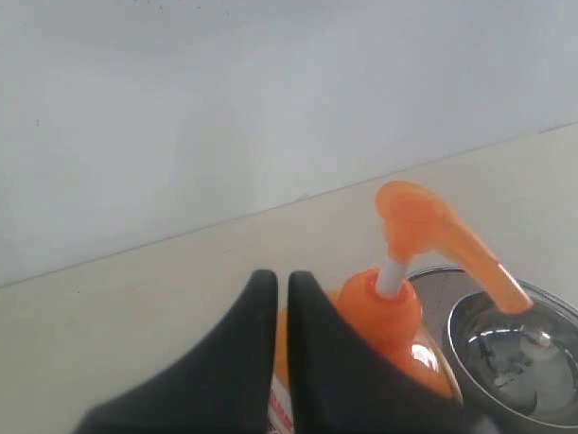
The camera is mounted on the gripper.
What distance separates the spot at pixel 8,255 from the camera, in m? approx. 0.480 meters
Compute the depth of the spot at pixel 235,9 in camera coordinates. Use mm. approx. 430 millimeters
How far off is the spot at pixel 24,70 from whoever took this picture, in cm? approx. 37.4 centimeters
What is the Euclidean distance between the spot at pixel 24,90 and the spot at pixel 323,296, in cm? approx. 38.5 centimeters
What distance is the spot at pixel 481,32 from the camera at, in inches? approx. 23.9 inches
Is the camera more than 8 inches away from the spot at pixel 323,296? no
